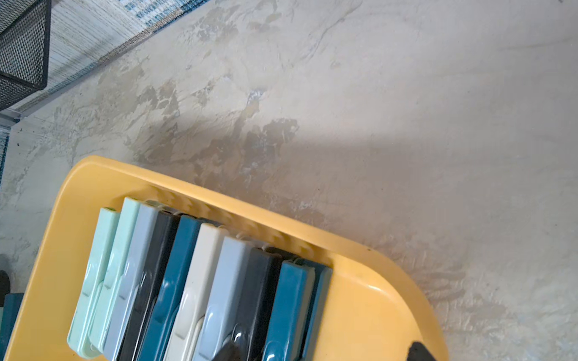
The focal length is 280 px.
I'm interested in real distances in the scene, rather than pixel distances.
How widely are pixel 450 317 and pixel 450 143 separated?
0.106 metres

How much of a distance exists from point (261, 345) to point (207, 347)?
42 millimetres

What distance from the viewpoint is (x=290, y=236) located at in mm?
154

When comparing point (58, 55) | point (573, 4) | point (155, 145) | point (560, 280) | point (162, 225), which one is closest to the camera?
point (560, 280)

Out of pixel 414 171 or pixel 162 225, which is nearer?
pixel 414 171

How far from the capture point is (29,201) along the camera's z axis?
526mm

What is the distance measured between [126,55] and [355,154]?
0.394 m

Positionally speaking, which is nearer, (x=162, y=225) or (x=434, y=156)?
(x=434, y=156)

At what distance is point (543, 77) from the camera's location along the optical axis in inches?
6.41

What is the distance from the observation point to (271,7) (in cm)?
31.0

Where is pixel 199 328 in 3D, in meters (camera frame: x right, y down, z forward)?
(-0.066, 0.104, 0.217)

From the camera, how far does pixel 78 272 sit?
12.56 inches

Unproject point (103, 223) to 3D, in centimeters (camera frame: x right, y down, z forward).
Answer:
(-18.1, 4.1, 30.5)

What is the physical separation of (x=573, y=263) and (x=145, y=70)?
476 millimetres

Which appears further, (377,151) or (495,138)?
(377,151)

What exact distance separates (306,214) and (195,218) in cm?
9.8

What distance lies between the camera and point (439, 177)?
183 mm

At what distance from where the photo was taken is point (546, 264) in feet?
0.462

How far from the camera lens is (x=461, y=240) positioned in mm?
167

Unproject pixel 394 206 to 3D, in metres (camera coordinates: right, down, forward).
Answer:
(0.076, 0.017, 0.195)

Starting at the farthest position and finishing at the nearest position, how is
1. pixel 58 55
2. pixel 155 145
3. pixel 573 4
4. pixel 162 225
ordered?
1. pixel 58 55
2. pixel 155 145
3. pixel 162 225
4. pixel 573 4

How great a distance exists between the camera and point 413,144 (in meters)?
0.197

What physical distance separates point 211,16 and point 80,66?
297 mm
